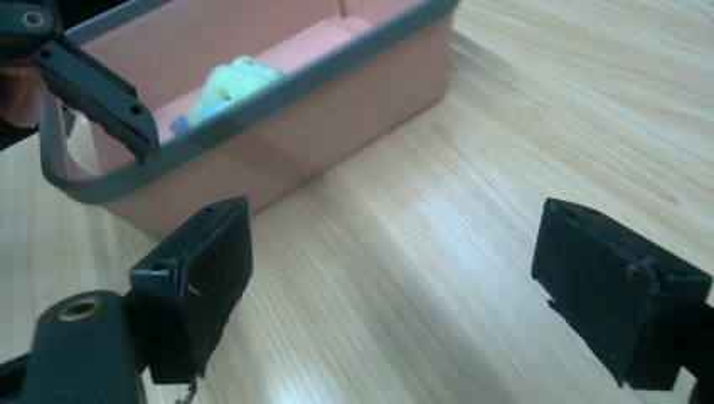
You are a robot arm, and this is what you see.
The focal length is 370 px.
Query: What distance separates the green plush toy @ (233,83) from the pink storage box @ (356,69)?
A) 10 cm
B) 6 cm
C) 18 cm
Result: A
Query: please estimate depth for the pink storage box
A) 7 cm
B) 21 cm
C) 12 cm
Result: B
